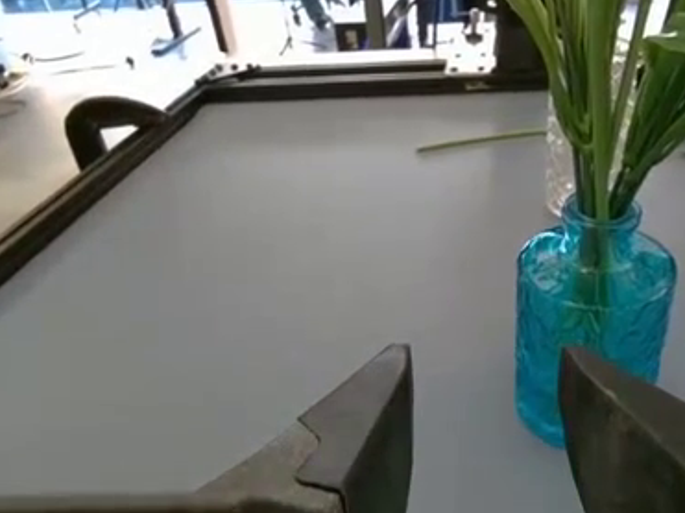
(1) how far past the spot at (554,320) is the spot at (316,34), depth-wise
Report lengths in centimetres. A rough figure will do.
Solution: 330
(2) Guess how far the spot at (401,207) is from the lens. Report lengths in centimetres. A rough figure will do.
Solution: 46
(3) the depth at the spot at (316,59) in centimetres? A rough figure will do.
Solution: 78
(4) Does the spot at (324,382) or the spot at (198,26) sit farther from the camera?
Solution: spot at (198,26)
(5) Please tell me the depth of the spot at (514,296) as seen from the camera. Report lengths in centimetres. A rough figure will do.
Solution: 36
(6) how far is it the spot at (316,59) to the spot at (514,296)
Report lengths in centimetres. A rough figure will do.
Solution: 53
